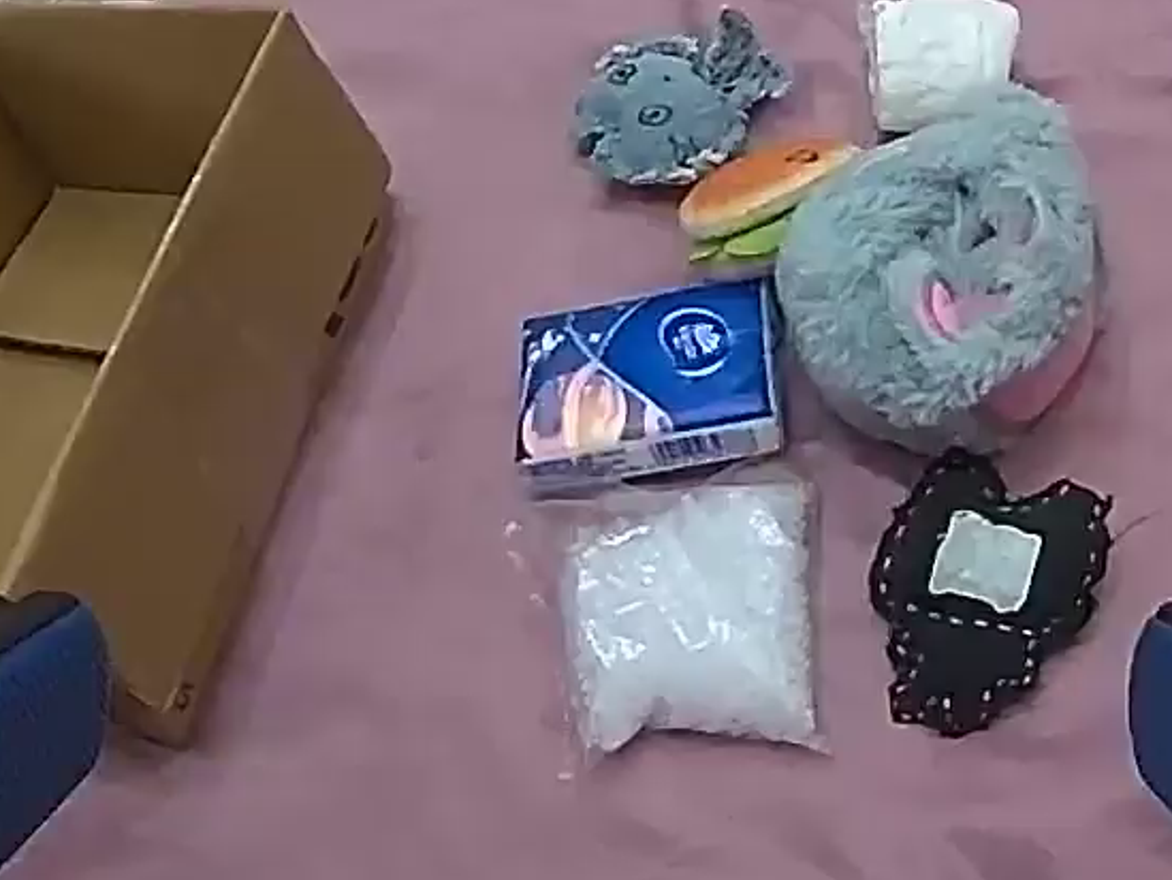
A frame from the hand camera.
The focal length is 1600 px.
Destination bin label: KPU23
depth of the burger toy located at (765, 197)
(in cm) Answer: 42.9 centimetres
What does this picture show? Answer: An open cardboard box sits on a pinkish cloth beside a group of items, including fuzzy grey-blue plush toys, a blue printed pack, a clear bag of white material, and a black stitched fabric piece.
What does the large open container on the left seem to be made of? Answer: It seems to be made of brown cardboard.
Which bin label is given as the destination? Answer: KPU23
